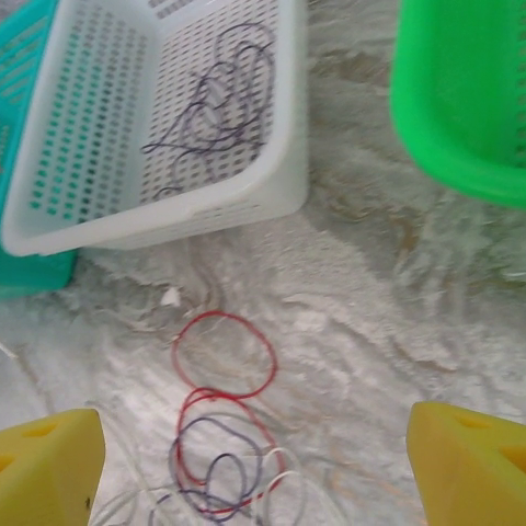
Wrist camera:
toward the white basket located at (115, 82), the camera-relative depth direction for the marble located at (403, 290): farther
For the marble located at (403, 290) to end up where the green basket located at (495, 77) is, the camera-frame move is 6 centimetres right, 13 centimetres up and 0 centimetres back.
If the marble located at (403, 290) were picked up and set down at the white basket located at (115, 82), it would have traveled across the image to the left.
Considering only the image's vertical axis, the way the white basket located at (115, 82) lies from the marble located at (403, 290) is up.
